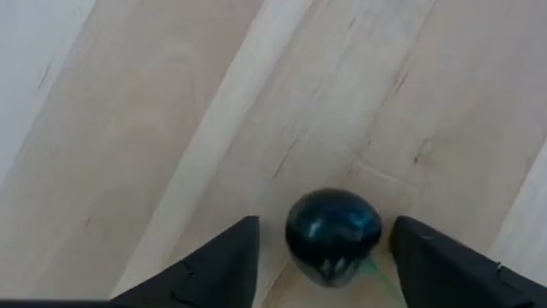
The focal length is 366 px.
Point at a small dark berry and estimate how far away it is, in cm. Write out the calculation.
Position in the image: (334, 234)
Edge pixels: (301, 268), (358, 195)
Apparent span = sqrt((358 - 301)^2 + (268 - 195)^2) = 93 px
Real span ≈ 2.5 cm
Distance from the camera = focal length * real span / apparent span = 366 * 2.5 / 93 = 9.8 cm
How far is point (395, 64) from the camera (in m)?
0.108
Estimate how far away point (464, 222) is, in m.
0.108
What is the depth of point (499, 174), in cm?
10.8
